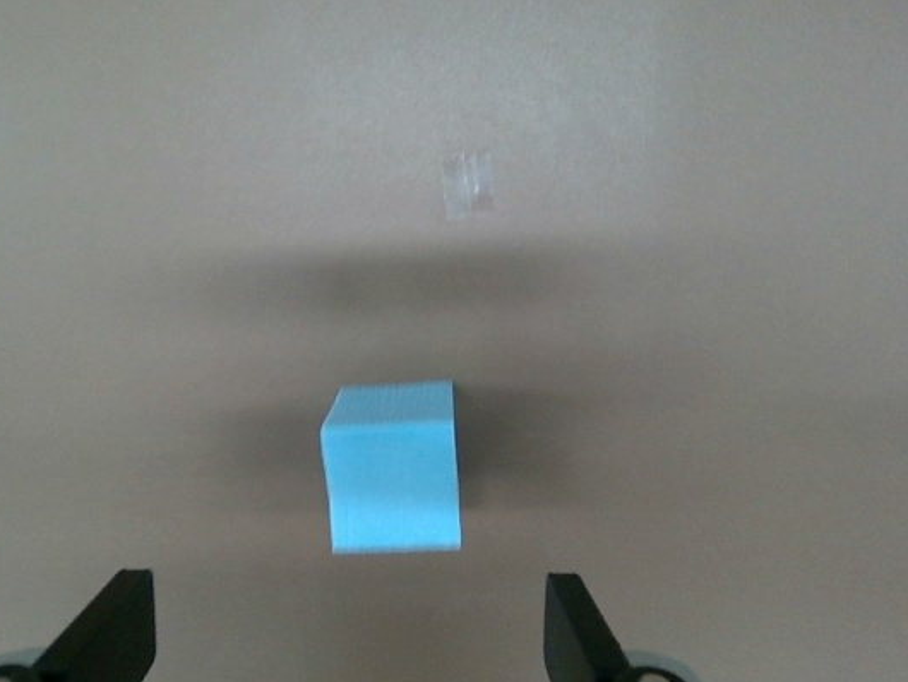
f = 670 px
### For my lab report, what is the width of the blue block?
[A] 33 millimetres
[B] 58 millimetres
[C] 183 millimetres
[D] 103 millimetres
B

